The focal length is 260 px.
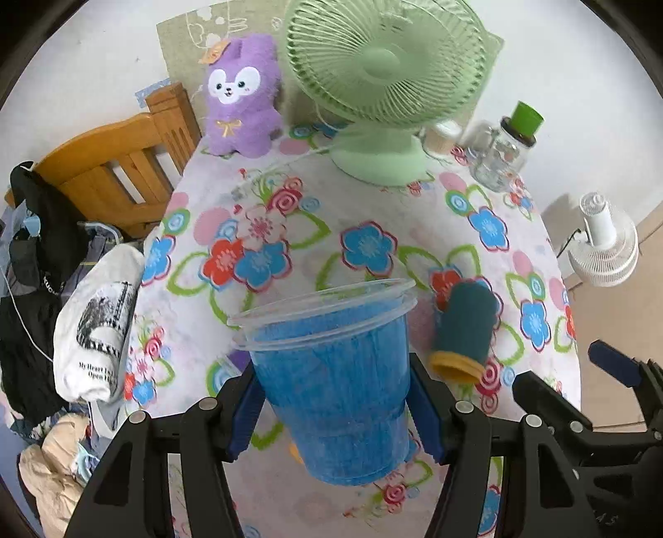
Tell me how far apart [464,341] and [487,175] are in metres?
0.34

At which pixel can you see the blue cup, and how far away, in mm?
[335, 393], 79 mm

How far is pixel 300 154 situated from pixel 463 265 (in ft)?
1.04

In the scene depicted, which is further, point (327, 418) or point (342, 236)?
point (342, 236)

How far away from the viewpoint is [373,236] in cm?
33.6

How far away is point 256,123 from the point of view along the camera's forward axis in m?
0.33

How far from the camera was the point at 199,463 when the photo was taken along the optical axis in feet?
0.15

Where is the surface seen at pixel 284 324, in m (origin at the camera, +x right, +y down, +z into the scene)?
(-0.015, 0.011, 0.077)

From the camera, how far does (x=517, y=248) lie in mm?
351

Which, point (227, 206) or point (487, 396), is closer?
point (487, 396)

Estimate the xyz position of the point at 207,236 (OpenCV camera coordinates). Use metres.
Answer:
(-0.178, -0.074, 0.323)

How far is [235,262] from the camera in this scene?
1.017 ft

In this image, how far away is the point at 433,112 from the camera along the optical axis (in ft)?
0.71

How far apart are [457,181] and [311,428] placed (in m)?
0.46

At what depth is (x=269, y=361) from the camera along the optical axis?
0.08 m

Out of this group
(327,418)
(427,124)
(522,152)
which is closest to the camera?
(327,418)

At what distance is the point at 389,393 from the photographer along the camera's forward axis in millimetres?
85

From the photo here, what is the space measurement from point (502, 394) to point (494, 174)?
0.37 meters
